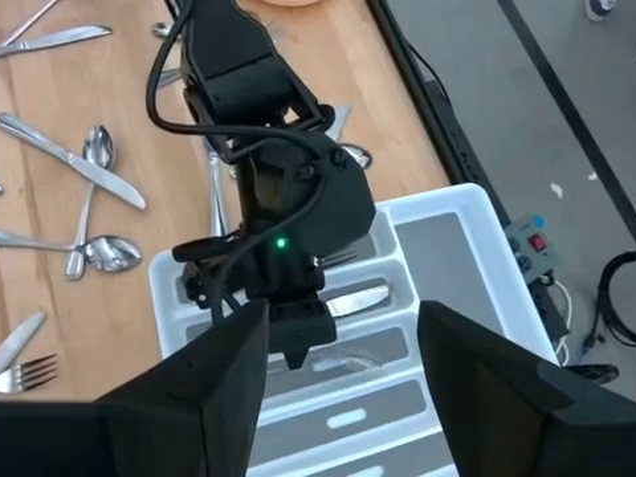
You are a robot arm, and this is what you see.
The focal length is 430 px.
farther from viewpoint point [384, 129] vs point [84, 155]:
Point [384, 129]
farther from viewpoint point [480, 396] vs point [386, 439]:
Point [386, 439]
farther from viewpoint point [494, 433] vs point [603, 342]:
Point [603, 342]
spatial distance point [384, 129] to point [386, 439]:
0.377 m
